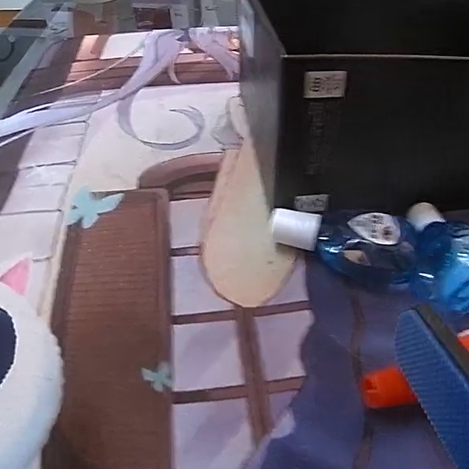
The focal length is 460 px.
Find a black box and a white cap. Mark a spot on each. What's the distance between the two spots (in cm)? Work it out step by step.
Black box: pixel (387, 92), depth ≈ 14.4 cm
White cap: pixel (297, 230), depth ≈ 16.3 cm
Difference in the image plane ≈ 5.6 cm
Depth difference = 16.3 - 14.4 = 1.9 cm
Distance = sqrt(difference in the image plane^2 + depth difference^2) = sqrt(5.6^2 + 1.9^2) = 5.9 cm
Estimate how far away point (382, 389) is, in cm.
11.5
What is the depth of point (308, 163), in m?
0.161
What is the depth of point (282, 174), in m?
0.163
